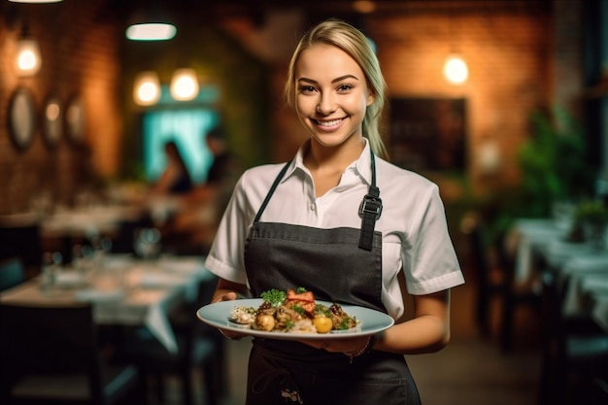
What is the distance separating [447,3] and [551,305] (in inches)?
243

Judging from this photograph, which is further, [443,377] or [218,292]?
[443,377]

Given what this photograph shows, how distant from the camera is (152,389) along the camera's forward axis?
15.2 feet

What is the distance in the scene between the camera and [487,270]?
588 cm

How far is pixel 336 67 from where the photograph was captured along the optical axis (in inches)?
61.8

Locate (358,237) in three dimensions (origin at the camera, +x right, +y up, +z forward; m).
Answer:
(0.12, -0.08, 1.58)

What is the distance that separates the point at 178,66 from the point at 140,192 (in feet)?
6.07

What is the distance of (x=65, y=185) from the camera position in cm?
870

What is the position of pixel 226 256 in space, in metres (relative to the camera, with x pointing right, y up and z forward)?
(-0.19, -0.13, 1.80)

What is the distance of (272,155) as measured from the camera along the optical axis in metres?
9.70

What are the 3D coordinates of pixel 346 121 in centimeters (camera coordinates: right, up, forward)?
(9, 18, 161)

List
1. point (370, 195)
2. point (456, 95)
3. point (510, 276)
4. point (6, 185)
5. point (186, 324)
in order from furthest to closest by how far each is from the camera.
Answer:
point (456, 95), point (6, 185), point (510, 276), point (186, 324), point (370, 195)

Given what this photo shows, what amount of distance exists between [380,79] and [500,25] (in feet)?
26.5

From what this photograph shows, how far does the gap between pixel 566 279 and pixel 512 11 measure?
18.4 feet

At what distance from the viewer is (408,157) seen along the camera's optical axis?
9352 millimetres

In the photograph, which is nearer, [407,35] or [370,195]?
[370,195]

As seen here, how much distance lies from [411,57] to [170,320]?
609cm

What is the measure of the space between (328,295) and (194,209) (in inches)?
225

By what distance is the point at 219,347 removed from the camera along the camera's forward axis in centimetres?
429

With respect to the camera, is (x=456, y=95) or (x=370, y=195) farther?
(x=456, y=95)

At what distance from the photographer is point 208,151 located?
401 inches

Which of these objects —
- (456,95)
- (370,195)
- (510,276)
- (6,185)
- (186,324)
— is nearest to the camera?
(370,195)

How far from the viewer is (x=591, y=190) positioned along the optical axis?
757 cm
